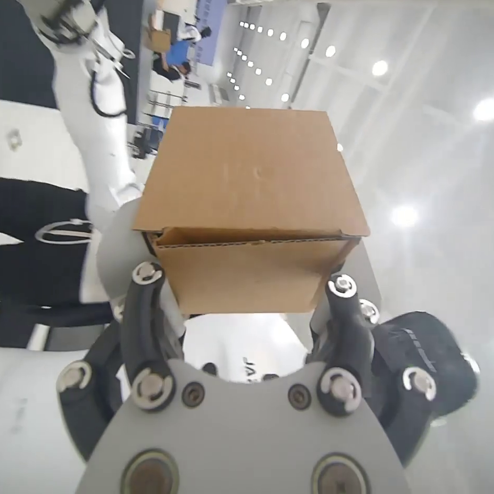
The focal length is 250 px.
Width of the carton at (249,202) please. 8.5 centimetres
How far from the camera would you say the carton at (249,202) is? 9.5 centimetres
